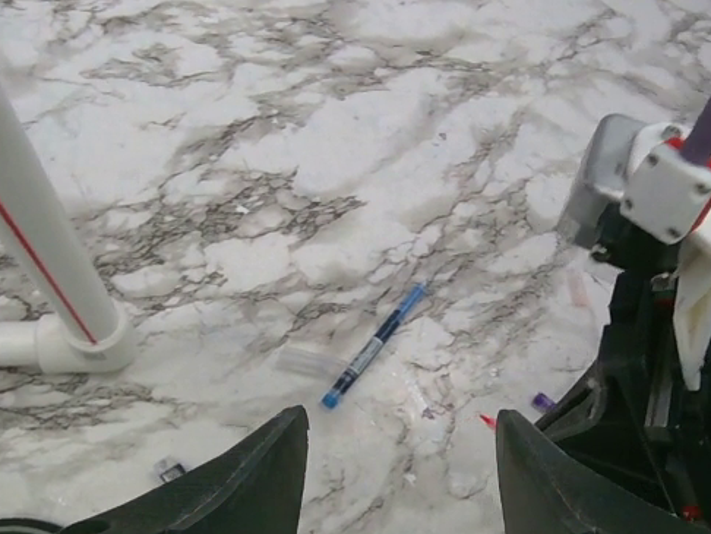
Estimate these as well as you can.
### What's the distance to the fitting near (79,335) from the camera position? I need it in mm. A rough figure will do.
About 290 mm from the camera.

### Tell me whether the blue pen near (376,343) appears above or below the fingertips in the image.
The blue pen near (376,343) appears above the fingertips in the image.

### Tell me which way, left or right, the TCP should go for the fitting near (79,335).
For the fitting near (79,335), it's left.

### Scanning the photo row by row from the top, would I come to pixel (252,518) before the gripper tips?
No.

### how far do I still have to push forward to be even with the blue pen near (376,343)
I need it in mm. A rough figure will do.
Approx. 175 mm.

